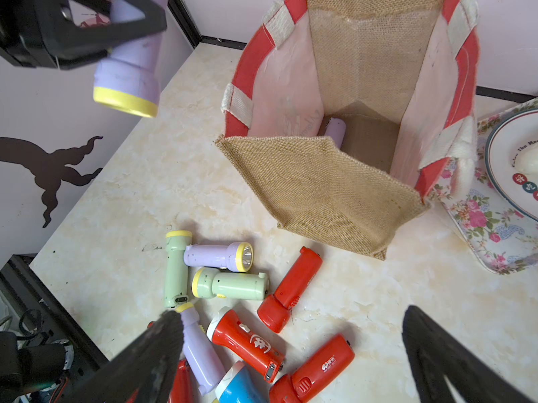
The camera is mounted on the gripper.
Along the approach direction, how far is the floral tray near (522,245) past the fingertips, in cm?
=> Roughly 20.0 centimetres
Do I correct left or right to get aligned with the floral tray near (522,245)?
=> Right
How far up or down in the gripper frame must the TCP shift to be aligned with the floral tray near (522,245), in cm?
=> Down 11.9 centimetres
